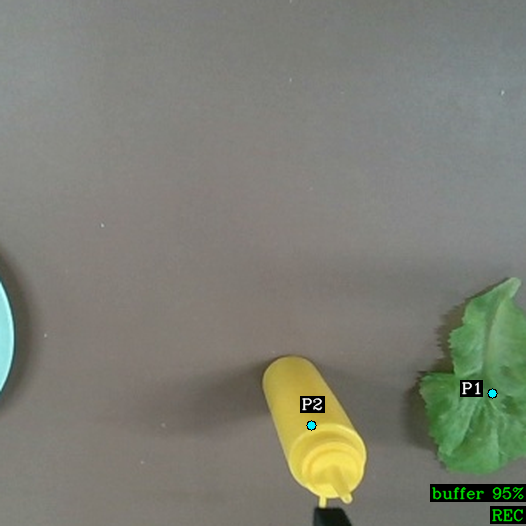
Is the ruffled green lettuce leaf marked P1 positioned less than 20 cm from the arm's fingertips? Nope.
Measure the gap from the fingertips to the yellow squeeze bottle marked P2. 22.1 cm.
